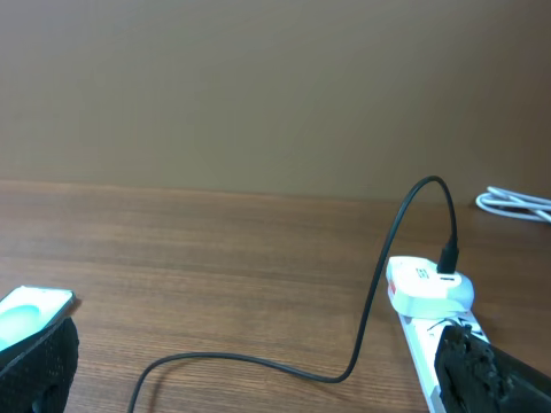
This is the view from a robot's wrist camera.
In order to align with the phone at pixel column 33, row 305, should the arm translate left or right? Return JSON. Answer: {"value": "left"}
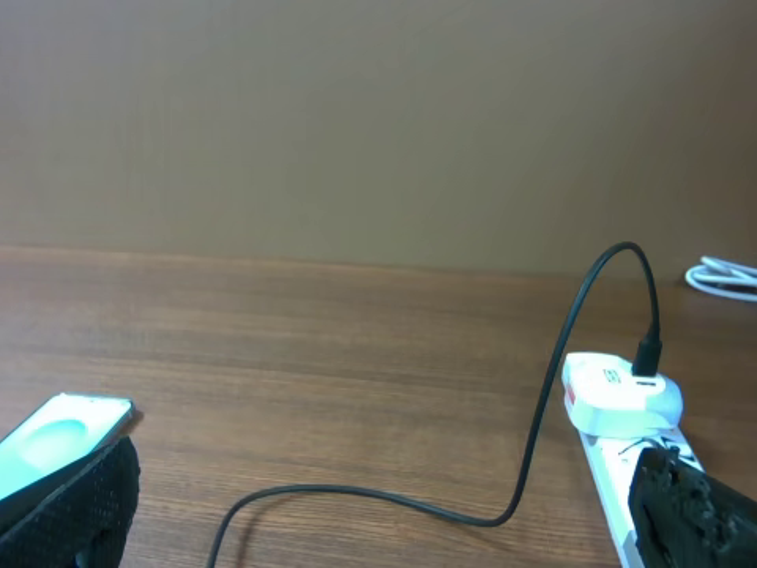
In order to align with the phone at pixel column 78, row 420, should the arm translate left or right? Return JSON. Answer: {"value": "left"}
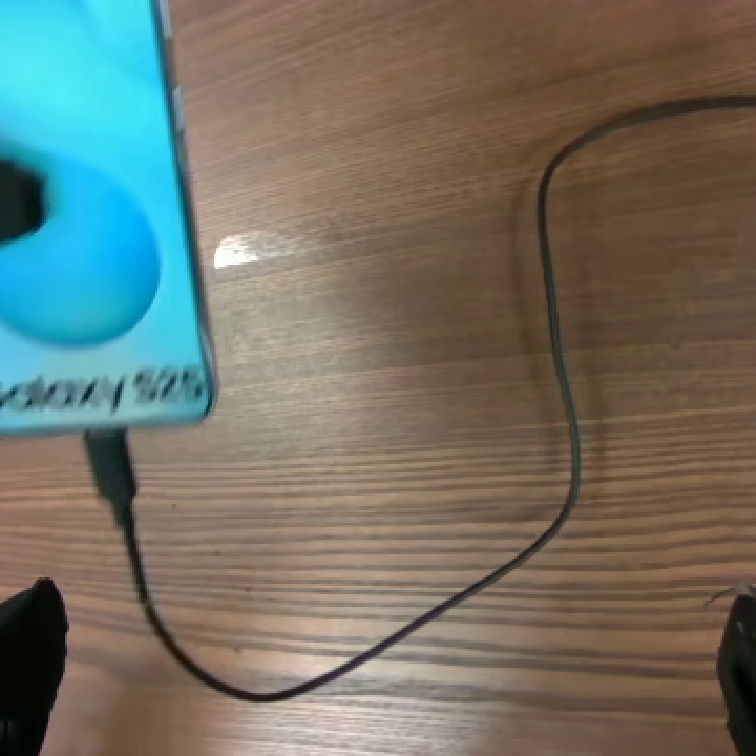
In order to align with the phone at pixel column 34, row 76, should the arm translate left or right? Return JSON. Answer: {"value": "left"}
